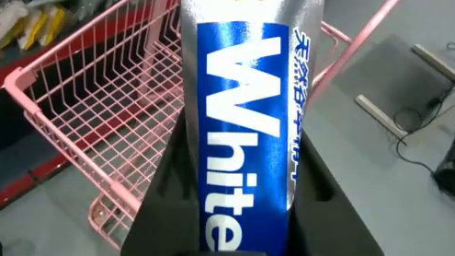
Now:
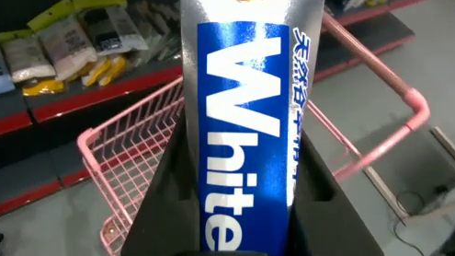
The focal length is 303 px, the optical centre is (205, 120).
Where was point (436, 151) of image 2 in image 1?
[421, 67]
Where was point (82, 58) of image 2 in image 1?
[9, 14]
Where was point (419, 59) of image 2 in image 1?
out of view
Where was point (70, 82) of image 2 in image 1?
[4, 48]
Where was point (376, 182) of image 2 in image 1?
[370, 110]
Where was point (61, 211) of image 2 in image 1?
[41, 207]
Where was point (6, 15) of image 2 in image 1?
out of view
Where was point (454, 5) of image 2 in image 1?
out of view
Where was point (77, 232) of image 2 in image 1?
[65, 225]
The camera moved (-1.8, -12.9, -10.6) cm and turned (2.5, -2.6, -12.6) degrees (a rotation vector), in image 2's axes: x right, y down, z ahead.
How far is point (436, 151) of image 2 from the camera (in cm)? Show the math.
In image 1: (421, 67)
Lens distortion: small
With the camera's turn undone = (421, 67) rotated by (-2.5, 2.6, 12.6) degrees = (447, 130)
Parallax in y = 130 − 151 = -21 px
Pixels from centre = 130 − 120 = 10 px
Depth = (focal length × move down − pixels from centre × move ahead) / parallax = (303 × (-12.9) − 10 × (-10.6)) / (-21) = (-3908.7 − (-106)) / (-21) = -3802.7 / (-21) = 181.1 cm
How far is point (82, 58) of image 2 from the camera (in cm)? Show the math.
In image 1: (9, 14)
Lens distortion: small
With the camera's turn undone = (9, 14) rotated by (-2.5, 2.6, 12.6) degrees = (56, -6)
Parallax in y = -6 − 58 = -64 px
Pixels from centre = -6 − 120 = -126 px
Depth = (focal length × move down − pixels from centre × move ahead) / parallax = (303 × (-12.9) − (-126) × (-10.6)) / (-64) = (-3908.7 − 1335.6) / (-64) = -5244.3 / (-64) = 81.9 cm
